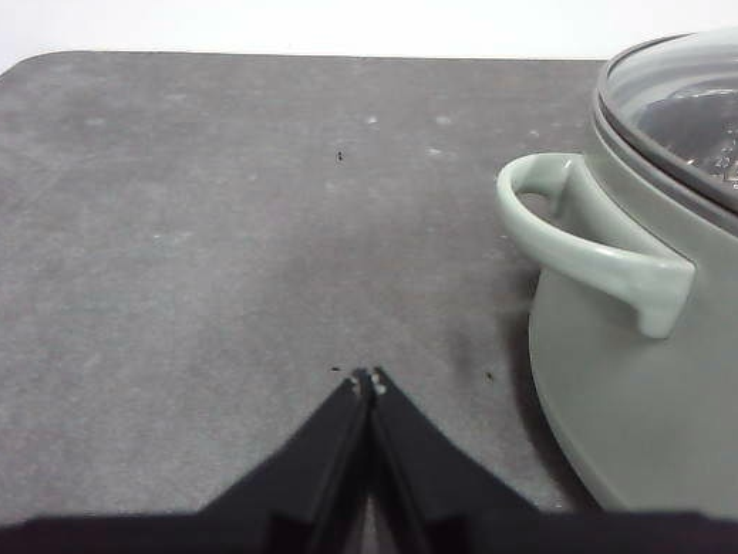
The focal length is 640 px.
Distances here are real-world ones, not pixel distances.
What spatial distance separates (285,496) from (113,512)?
0.635ft

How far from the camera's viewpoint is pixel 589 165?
216mm

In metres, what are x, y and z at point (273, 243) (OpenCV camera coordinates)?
(-0.060, -0.021, 0.402)

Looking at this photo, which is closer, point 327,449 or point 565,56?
point 327,449

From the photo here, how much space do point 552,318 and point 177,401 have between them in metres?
0.167

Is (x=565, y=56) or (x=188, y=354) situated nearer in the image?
(x=188, y=354)

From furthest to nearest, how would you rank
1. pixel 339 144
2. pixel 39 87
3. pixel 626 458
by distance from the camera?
pixel 39 87 > pixel 339 144 > pixel 626 458

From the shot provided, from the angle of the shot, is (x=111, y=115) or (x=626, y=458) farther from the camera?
(x=111, y=115)

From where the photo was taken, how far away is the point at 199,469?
263 mm

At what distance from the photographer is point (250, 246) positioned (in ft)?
1.307

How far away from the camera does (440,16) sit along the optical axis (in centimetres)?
71.9

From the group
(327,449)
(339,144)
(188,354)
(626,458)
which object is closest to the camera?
(327,449)

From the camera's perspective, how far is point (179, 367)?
309mm

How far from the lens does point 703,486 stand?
0.188 meters

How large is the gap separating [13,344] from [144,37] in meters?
0.512

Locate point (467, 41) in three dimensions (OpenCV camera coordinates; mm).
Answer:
(113, -271, 737)

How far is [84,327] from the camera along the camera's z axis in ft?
1.085

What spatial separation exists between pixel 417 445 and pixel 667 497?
0.140 metres

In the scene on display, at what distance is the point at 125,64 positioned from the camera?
692mm

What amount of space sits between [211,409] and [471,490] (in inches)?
8.78

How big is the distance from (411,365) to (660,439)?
0.136 metres

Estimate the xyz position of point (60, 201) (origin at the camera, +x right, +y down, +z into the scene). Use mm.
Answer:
(-210, -52, 440)

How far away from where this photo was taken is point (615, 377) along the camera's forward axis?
208 millimetres
